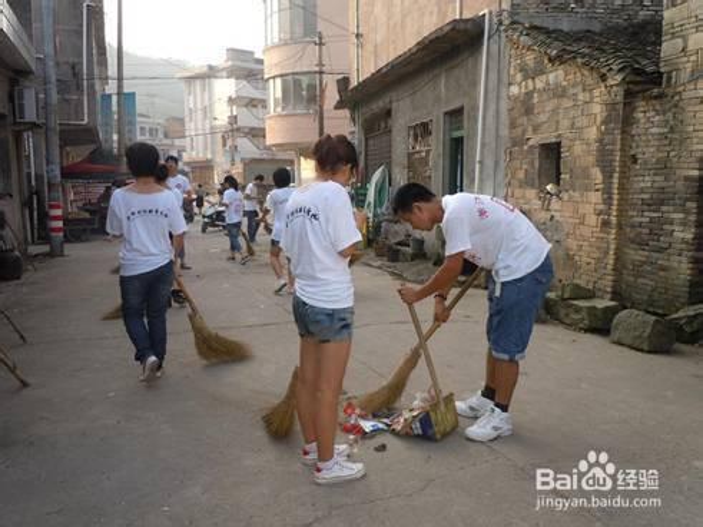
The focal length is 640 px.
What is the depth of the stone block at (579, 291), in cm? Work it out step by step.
Endpoints: (559, 293), (594, 293)
Real size: about 36.1 cm
Size in the image = 594 - 559 = 35 px
Depth = focal length * real size / size in the image = 640 * 36.1 / 35 = 660.1 cm
